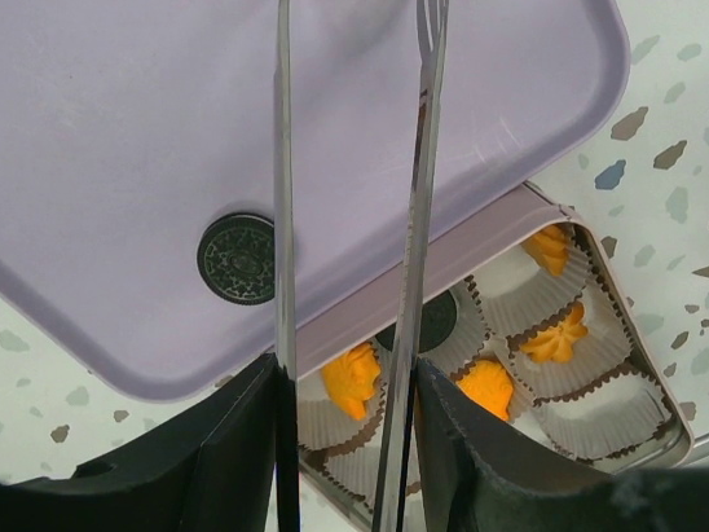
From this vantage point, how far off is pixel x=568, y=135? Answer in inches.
9.6 inches
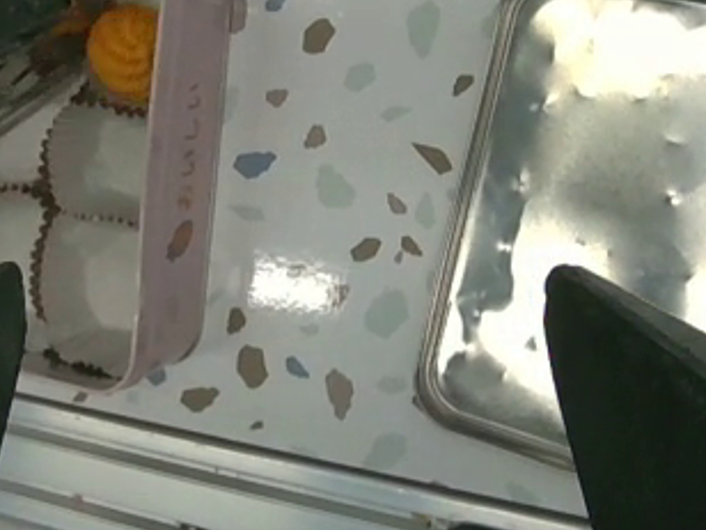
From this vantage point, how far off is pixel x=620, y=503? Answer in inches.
4.8 inches
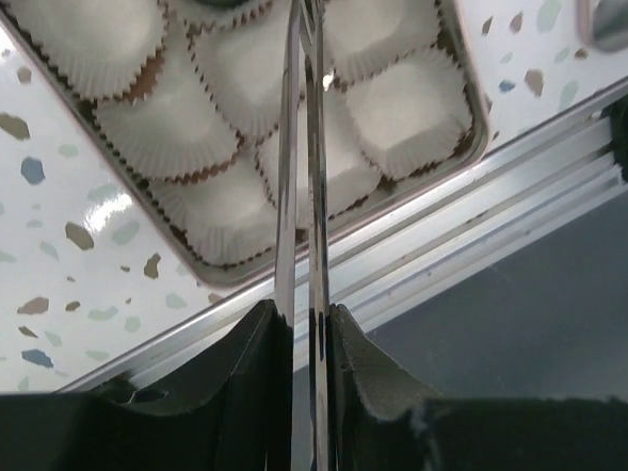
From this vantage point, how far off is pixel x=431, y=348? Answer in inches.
14.1 inches
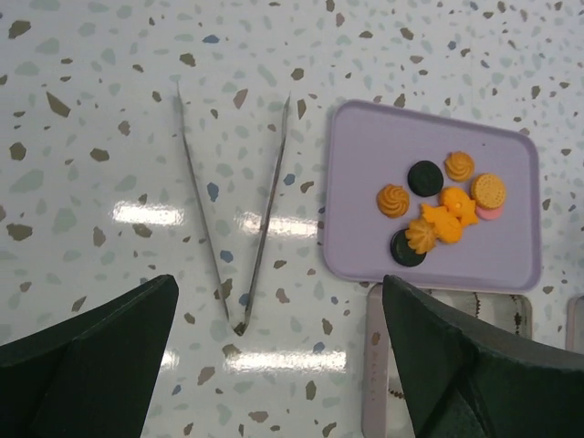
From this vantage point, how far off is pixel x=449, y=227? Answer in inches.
17.2 inches
